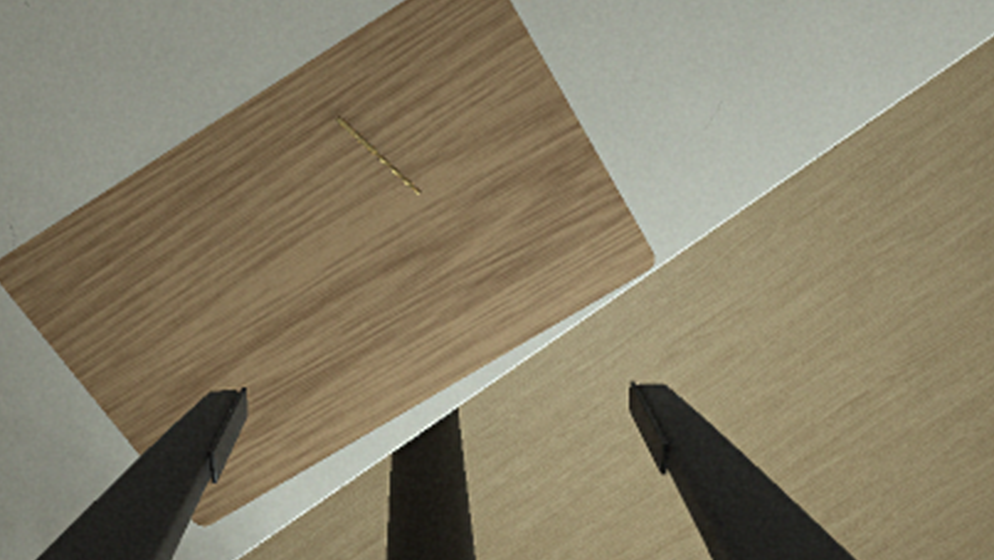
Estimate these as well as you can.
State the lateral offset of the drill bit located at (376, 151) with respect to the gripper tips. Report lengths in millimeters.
left 34
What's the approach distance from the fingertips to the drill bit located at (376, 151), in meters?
0.292
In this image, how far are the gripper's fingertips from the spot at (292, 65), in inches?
12.2
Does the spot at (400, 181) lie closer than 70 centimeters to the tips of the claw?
Yep.
